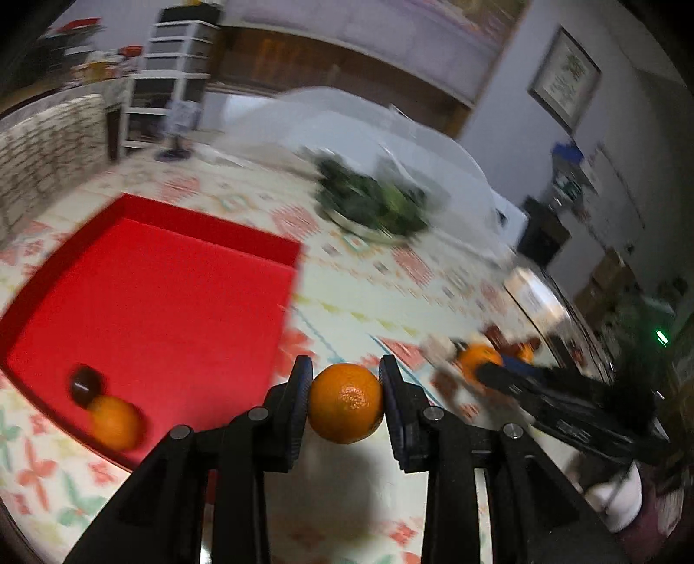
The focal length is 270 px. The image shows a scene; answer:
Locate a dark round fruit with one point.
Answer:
(86, 384)

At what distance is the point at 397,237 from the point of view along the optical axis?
15.74 inches

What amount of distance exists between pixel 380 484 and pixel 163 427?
150 mm

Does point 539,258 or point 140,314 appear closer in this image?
point 140,314

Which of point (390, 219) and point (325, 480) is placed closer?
point (325, 480)

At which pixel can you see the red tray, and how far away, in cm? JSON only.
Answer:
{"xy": [165, 313], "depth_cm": 17.9}

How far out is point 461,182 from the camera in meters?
0.531

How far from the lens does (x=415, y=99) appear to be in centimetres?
119.6

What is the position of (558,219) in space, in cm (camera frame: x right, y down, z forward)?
(137.8, -47.8, 127.4)

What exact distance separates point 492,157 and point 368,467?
171.8 centimetres

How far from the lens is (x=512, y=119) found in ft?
3.633

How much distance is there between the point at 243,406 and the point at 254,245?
0.161 m

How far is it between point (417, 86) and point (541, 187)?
1.079 metres

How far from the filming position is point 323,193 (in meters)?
0.380

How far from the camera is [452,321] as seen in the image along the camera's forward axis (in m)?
0.329

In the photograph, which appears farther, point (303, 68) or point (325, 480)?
point (303, 68)

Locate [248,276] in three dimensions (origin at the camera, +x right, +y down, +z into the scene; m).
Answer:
(-0.094, -0.016, 0.245)

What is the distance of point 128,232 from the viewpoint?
0.213 m

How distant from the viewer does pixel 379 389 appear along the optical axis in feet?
0.323
